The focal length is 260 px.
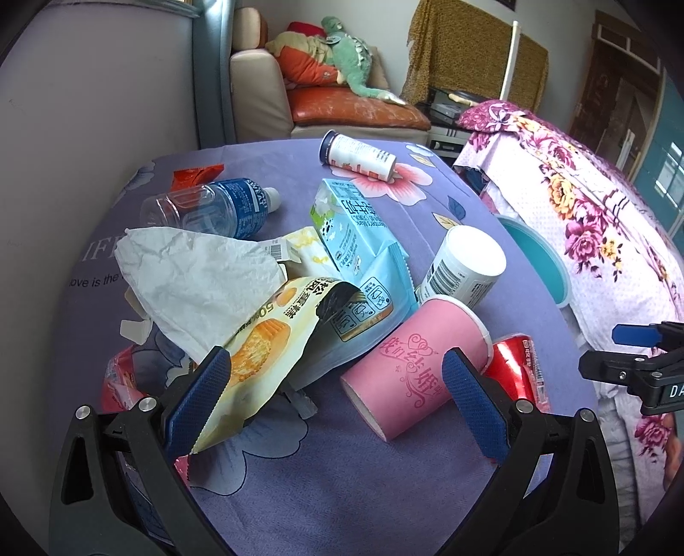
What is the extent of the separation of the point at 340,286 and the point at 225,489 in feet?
0.53

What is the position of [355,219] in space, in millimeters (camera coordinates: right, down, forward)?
(17, -51, 222)

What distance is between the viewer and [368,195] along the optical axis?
0.35m

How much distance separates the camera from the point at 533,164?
0.52 metres

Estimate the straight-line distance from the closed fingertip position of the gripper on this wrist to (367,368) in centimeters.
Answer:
3.1

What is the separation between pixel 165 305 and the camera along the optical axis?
144 millimetres

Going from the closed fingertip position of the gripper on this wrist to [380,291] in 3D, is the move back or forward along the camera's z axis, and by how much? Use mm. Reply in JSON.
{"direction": "forward", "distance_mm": 47}

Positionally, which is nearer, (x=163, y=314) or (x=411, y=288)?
(x=163, y=314)

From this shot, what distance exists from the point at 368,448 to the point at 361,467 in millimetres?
16

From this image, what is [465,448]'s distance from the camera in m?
0.15

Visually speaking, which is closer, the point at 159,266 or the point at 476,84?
the point at 159,266

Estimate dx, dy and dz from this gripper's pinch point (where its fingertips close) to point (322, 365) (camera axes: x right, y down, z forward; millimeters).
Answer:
(-8, 20, 28)

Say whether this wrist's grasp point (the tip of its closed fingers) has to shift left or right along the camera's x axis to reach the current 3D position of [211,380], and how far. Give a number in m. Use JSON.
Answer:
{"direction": "left", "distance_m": 0.048}

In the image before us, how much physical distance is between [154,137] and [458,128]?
63.30 inches

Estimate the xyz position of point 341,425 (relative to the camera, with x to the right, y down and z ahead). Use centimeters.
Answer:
(0.5, 10.3, 16.3)

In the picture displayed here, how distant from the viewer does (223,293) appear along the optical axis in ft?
0.52

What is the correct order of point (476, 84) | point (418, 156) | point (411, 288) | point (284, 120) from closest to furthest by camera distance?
point (411, 288) → point (418, 156) → point (284, 120) → point (476, 84)

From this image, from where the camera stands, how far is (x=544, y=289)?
0.26 m

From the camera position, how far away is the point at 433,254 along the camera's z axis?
0.934ft

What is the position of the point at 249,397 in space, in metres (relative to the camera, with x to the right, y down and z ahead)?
(-0.042, 0.059, 0.115)

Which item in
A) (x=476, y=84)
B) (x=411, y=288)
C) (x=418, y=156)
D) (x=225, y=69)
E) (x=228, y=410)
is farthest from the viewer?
(x=476, y=84)

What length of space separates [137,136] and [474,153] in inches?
39.42

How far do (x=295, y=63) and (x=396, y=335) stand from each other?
1.34 m

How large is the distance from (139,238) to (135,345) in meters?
0.09

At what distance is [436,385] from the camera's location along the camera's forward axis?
134 mm

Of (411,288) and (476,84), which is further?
(476,84)

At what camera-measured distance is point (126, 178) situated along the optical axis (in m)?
0.37
